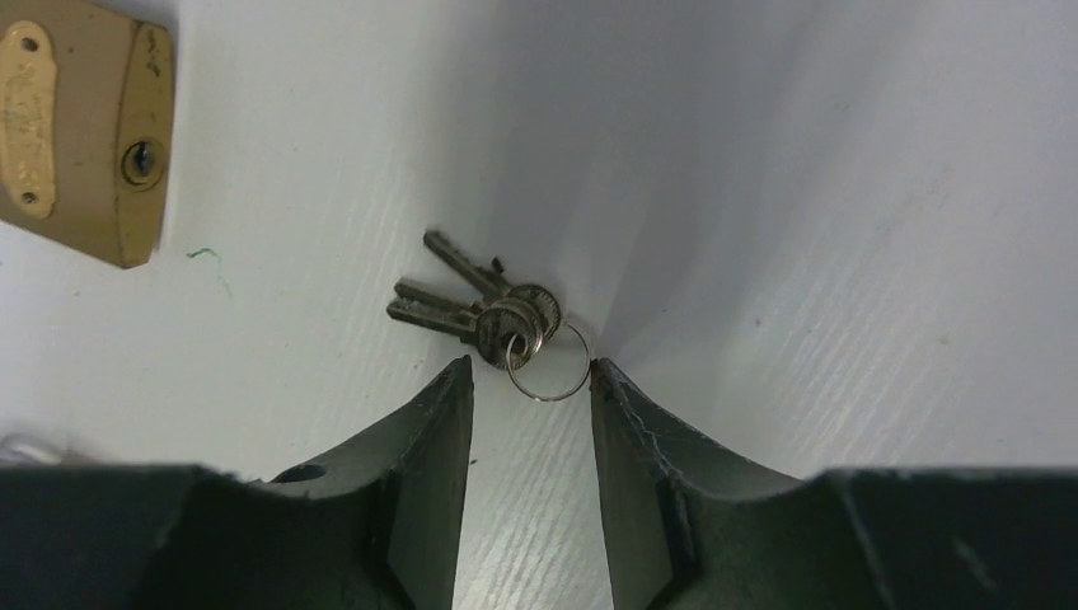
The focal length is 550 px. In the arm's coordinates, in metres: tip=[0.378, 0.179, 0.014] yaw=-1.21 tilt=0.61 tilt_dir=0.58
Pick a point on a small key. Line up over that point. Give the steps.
Small key: at (484, 278)
Spot straight below the gripper: (533, 362)
Error right in the picture ~ -0.013 m
Error up in the picture ~ 0.024 m
Picture right, in the arm's axes = (cos(yaw), sin(yaw)) = (cos(-1.21), sin(-1.21)) = (0.353, -0.936)
Picture up, in the arm's axes = (-sin(yaw), cos(yaw)) = (0.936, 0.353)
Move = error right * picture right + error up * picture up = -0.013 * (0.353, -0.936) + 0.024 * (0.936, 0.353) = (0.018, 0.021) m
Goal = tip + move = (0.378, 0.179) + (0.018, 0.021) = (0.396, 0.200) m
Distance to move = sqrt(0.018**2 + 0.021**2) = 0.028 m
Lined up before moving (within 0.02 m)? 0.028 >= 0.02, so no
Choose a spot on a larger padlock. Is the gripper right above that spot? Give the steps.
Larger padlock: at (84, 57)
Spot straight below the gripper: (533, 362)
Error right in the picture ~ -0.109 m
Error up in the picture ~ 0.080 m
Picture right, in the arm's axes = (cos(yaw), sin(yaw)) = (cos(-1.21), sin(-1.21)) = (0.353, -0.936)
Picture up, in the arm's axes = (-sin(yaw), cos(yaw)) = (0.936, 0.353)
Move = error right * picture right + error up * picture up = -0.109 * (0.353, -0.936) + 0.080 * (0.936, 0.353) = (0.036, 0.130) m
Goal = tip + move = (0.378, 0.179) + (0.036, 0.130) = (0.414, 0.309) m
Distance to move = sqrt(0.036**2 + 0.130**2) = 0.135 m
Lined up (within 0.02 m)? 0.135 >= 0.02, so no
